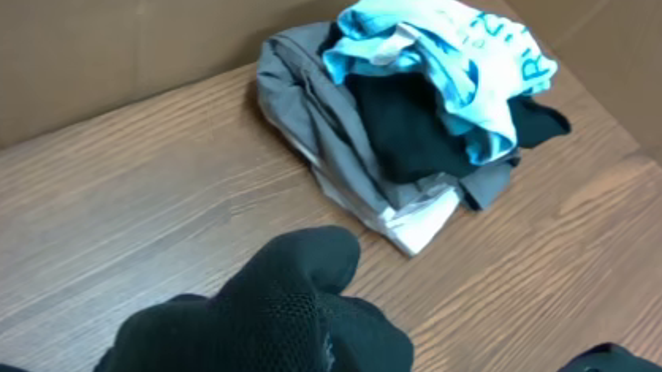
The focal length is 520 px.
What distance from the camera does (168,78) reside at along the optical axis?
0.588m

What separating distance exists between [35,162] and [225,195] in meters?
0.195

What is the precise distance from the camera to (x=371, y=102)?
53.5cm

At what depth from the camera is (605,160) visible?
0.808 meters

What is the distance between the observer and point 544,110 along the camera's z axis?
591mm

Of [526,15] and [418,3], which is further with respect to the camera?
[526,15]

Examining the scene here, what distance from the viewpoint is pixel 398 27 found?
0.488 m

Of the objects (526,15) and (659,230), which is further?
(526,15)

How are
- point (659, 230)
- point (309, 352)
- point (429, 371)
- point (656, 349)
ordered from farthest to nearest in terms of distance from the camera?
point (659, 230) → point (656, 349) → point (429, 371) → point (309, 352)

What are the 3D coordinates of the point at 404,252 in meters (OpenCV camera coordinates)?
(0.085, 0.077, 0.605)

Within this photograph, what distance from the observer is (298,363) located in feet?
0.255

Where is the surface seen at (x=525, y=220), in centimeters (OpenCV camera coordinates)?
(25.6, 4.6, 69.3)

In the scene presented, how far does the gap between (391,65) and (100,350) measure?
375mm

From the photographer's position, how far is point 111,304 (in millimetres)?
470

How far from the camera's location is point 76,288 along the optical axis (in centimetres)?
46.6

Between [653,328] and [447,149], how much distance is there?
40.1 cm

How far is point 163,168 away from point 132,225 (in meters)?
0.074

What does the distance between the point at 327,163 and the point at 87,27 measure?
272mm

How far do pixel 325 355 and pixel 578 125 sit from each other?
2.794 ft

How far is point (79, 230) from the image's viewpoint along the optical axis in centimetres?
49.1

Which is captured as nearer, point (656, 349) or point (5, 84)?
point (5, 84)

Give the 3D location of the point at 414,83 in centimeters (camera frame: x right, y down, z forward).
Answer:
(8.6, -10.8, 54.0)

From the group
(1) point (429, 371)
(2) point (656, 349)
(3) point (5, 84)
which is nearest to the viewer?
(3) point (5, 84)
